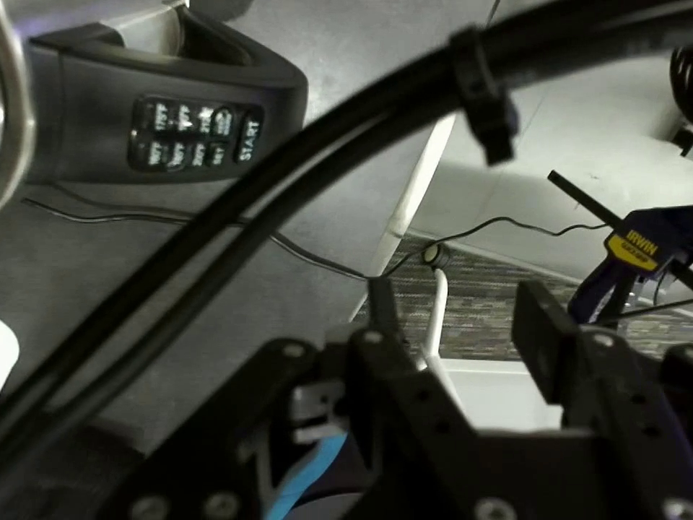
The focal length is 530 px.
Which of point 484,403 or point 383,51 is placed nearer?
point 383,51

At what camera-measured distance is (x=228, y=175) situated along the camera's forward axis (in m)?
0.20

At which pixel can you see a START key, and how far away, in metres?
(248, 137), 0.196 metres

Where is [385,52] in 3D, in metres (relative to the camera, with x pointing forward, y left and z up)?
(0.388, -0.028, 0.152)

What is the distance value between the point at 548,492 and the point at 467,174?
145.3 centimetres

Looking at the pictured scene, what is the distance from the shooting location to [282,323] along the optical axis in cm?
50.8

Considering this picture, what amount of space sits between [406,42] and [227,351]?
0.32 metres

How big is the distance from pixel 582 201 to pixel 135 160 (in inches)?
19.68

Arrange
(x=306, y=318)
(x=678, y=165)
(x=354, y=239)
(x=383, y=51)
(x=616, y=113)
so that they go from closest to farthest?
(x=383, y=51) < (x=354, y=239) < (x=306, y=318) < (x=616, y=113) < (x=678, y=165)

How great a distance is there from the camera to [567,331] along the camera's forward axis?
13.2 cm

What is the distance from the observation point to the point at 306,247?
1.531 ft

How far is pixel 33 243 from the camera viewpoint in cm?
43.0

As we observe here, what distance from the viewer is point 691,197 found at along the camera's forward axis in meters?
1.63

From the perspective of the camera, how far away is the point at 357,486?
123.1cm

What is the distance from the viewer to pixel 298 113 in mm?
228

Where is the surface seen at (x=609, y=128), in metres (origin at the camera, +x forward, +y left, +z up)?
(1.459, -0.737, 0.369)

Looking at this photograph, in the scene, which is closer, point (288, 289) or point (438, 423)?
point (438, 423)

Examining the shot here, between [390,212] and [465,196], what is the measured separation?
1106 mm
